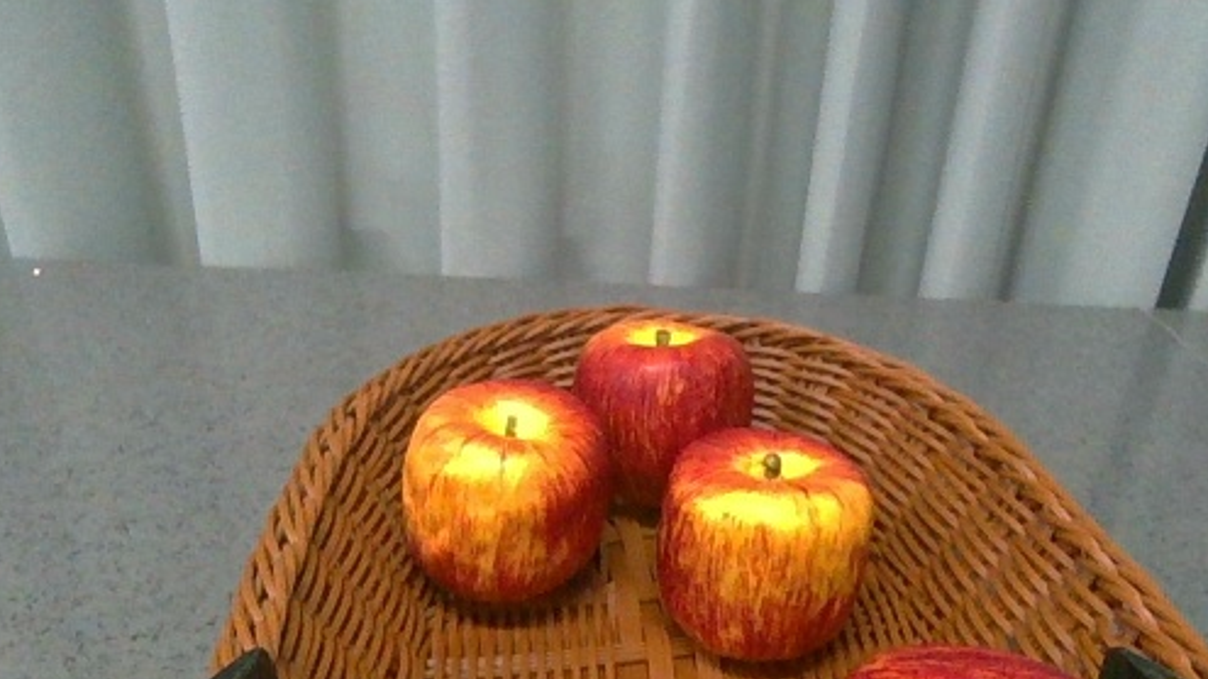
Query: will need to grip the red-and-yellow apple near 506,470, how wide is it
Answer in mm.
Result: 66 mm
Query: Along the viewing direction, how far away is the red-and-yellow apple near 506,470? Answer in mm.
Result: 293 mm
